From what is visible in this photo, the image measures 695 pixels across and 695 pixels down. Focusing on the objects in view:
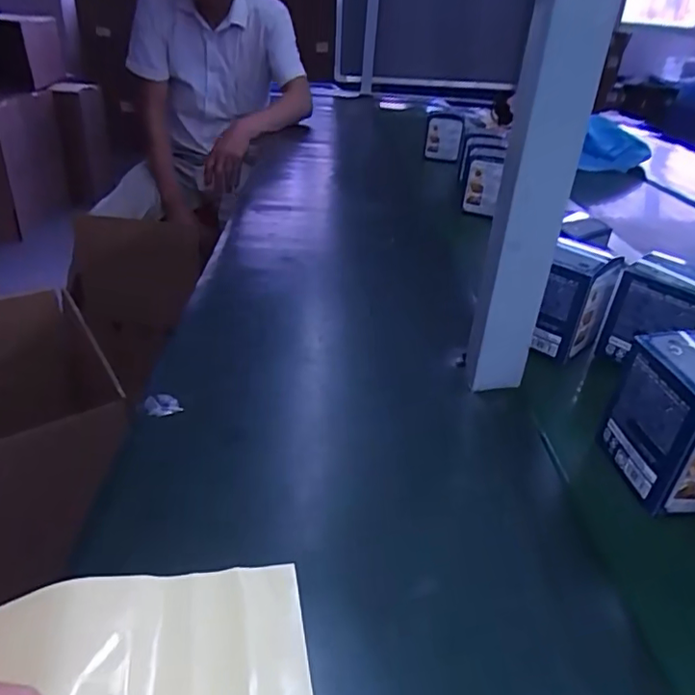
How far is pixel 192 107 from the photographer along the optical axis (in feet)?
6.110

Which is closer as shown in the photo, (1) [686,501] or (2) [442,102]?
(1) [686,501]

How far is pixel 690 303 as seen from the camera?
0.484m

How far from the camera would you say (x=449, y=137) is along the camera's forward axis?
1.330m

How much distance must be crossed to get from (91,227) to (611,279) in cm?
118.4

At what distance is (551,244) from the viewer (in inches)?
16.89

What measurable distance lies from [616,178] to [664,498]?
1234 mm

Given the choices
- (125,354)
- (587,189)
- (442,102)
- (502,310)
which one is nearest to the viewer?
(502,310)

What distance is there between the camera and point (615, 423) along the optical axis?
423 mm

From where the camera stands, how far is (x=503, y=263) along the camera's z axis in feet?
1.389

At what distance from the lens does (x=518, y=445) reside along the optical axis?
1.527ft

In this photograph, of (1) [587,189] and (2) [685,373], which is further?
(1) [587,189]

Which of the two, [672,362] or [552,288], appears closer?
[672,362]

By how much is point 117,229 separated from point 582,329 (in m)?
1.098

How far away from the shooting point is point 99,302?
1437 mm

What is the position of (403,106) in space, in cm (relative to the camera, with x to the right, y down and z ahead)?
(22.8, -97.6, 229.9)

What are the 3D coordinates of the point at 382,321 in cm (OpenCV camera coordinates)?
(4.7, -3.5, 75.7)

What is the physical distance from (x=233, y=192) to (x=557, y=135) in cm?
140.4

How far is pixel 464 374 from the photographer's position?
0.496 meters

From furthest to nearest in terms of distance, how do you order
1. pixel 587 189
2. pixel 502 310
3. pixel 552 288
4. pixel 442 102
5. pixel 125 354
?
pixel 442 102
pixel 125 354
pixel 587 189
pixel 552 288
pixel 502 310

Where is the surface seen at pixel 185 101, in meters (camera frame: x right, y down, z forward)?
(-0.524, -0.795, 1.837)

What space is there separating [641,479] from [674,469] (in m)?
0.030

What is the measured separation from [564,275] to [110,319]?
1253mm
